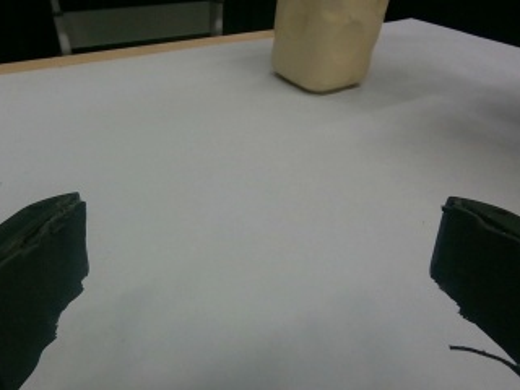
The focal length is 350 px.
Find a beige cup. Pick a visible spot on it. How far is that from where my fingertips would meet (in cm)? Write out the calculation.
Where the fingertips would meet: at (255, 218), depth: about 11.4 cm
Beige cup: at (327, 30), depth: about 30.8 cm
Forward = object depth - fingertip depth = 30.8 - 11.4 = 19.4 cm
Right of the fingertips: about 8.0 cm
Down from the fingertips: about -15.3 cm
Straight-line distance = sqrt(forward^2 + right^2 + down^2) = sqrt(19.4^2 + 8.0^2 + (-15.3)^2) = 26.0 cm
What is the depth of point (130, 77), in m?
0.368
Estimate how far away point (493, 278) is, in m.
0.072
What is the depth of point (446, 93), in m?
0.369
